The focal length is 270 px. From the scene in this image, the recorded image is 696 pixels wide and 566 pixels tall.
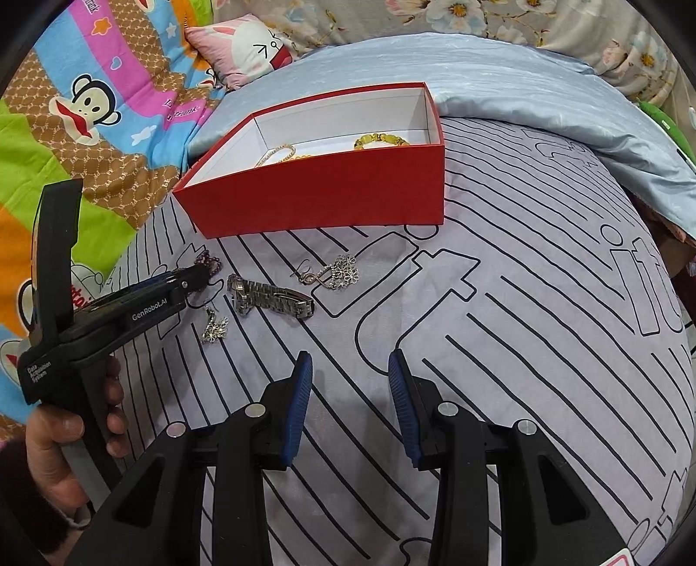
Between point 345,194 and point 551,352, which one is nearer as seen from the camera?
point 551,352

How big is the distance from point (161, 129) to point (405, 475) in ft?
2.289

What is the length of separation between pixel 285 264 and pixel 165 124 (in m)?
0.563

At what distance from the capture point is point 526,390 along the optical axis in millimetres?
113

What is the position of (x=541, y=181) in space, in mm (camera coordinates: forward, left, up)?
(190, -180, 105)

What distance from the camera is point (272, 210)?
0.659 ft

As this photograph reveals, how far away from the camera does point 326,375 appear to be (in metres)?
0.147

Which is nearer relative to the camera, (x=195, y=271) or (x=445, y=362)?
(x=445, y=362)

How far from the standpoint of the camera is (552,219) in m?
0.164

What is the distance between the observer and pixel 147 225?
31.5cm

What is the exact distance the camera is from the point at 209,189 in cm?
18.5

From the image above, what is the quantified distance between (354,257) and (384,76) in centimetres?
40.3

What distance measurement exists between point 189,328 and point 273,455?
0.549ft

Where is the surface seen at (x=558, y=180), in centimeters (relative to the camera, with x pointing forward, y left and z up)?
(18.7, -20.4, 11.1)

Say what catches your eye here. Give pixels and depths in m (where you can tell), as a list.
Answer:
- box (331, 196): 0.181 m
- blue blanket (500, 74)
- flower earring (335, 272): 0.182 m
- watch (270, 298): 0.176 m

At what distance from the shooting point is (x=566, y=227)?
0.157 meters

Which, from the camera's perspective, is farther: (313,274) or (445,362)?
(313,274)

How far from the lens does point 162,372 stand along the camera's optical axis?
17.1cm
